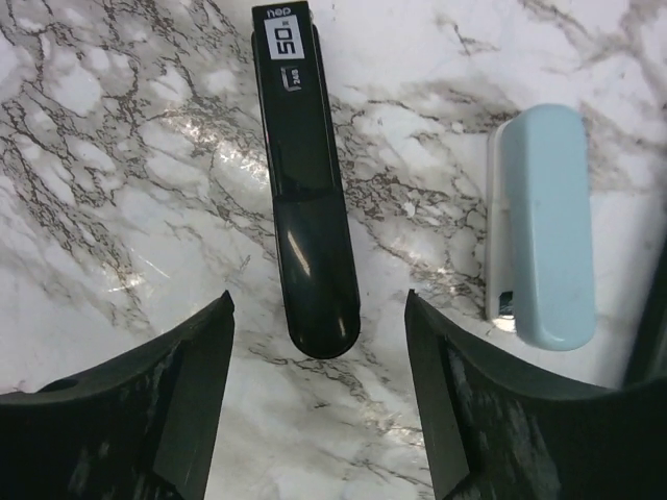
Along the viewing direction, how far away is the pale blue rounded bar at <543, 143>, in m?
The camera is 0.169 m from the pale blue rounded bar at <543, 143>.
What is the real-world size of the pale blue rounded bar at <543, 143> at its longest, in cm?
around 10.2 cm
